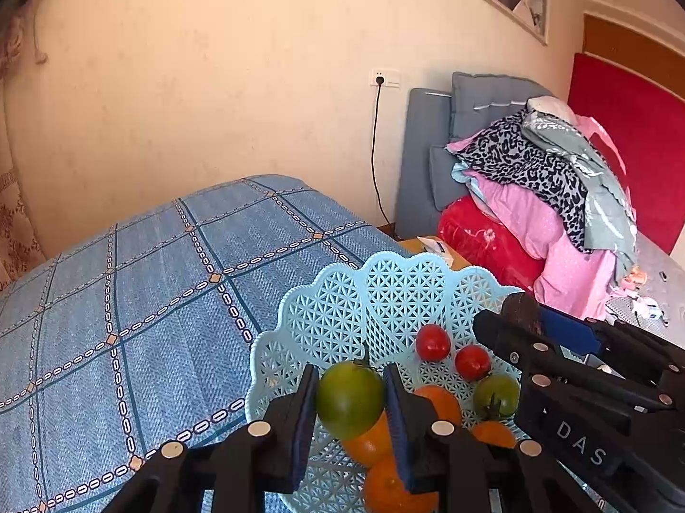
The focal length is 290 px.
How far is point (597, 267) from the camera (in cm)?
77.5
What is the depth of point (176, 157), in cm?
82.2
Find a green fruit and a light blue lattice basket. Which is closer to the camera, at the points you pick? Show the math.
Green fruit: pixel (352, 391), depth ~ 10.4 cm
Light blue lattice basket: pixel (381, 303), depth ~ 22.8 cm
Depths: 10.4 < 22.8
Closer to the camera: green fruit
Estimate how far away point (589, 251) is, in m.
0.792
